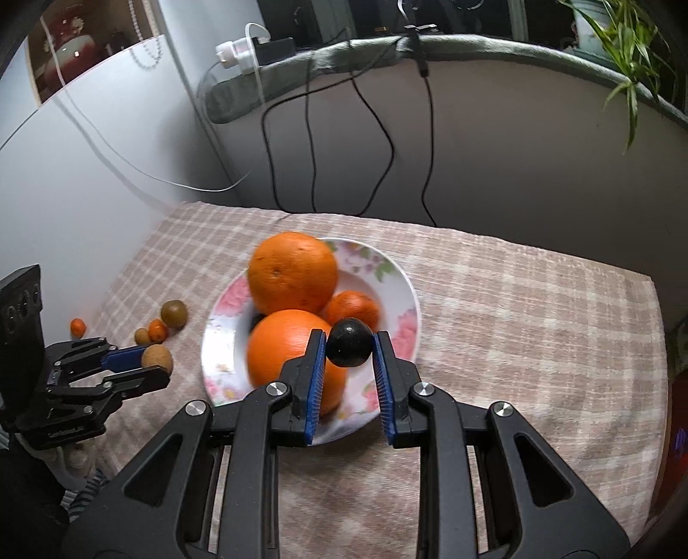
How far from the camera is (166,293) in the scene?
30.3cm

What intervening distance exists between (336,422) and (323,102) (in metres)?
0.40

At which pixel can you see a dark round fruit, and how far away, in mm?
(349,342), 114 mm

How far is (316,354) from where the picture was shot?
99 mm

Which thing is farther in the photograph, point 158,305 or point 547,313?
point 158,305

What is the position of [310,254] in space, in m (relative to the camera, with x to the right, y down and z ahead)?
(-0.027, -0.013, 0.192)

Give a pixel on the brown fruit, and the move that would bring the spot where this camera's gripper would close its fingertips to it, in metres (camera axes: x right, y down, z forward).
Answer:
[157, 359], offset (-0.138, 0.027, 0.018)

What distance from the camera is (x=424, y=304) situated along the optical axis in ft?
0.71

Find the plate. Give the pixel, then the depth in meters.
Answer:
[400,297], 0.192 meters

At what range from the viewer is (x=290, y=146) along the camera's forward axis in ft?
1.43

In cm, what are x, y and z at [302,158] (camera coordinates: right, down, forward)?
(-8.1, -20.6, 44.3)

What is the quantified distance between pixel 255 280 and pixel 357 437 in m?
0.14

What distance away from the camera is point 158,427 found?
0.581 ft

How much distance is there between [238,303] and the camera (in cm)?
23.0

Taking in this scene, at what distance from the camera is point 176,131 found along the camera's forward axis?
16.74 inches

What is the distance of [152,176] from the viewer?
40.9cm

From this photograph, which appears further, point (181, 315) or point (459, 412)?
point (181, 315)

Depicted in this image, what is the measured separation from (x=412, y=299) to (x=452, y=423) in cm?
12.5

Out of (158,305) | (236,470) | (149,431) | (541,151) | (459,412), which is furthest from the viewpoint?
(158,305)

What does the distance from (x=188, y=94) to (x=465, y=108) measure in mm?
555
